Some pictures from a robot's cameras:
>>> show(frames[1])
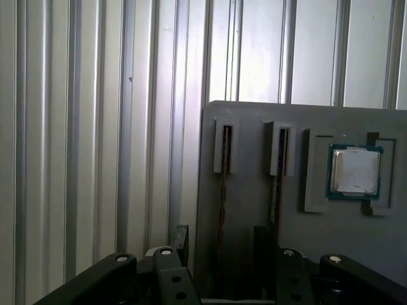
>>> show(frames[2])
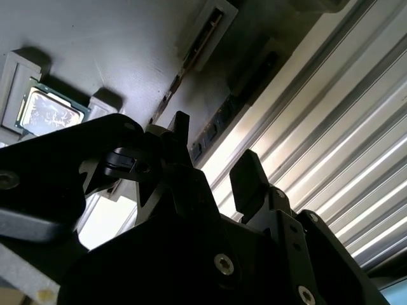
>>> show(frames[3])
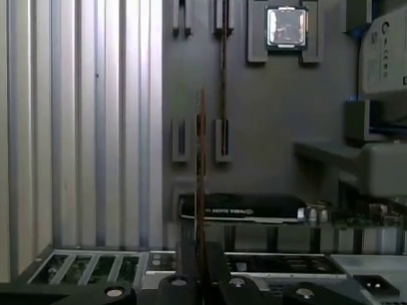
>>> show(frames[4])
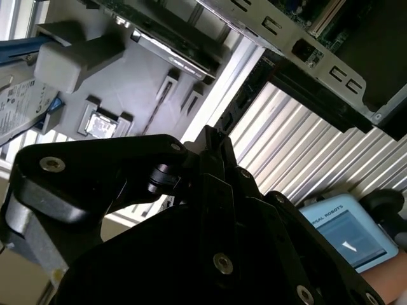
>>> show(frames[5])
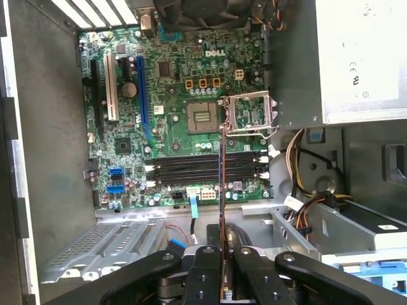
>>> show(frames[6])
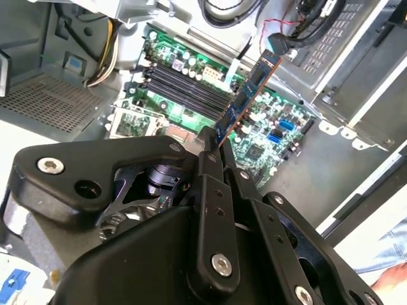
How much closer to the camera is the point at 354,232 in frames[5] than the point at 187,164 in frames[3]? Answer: 12.1 cm.
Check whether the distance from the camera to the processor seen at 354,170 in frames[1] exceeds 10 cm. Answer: Yep.
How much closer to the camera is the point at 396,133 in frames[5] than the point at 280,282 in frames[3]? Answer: 7.0 cm.
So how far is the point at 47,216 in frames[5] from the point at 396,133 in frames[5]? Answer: Approx. 34.9 cm.
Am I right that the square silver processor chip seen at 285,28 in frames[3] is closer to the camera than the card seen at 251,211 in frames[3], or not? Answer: Nope.
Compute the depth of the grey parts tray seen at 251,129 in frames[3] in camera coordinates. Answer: Approx. 35.1 cm.
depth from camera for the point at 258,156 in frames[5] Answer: Approx. 32.9 cm.
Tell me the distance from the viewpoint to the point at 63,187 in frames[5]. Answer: Approx. 28.4 cm.
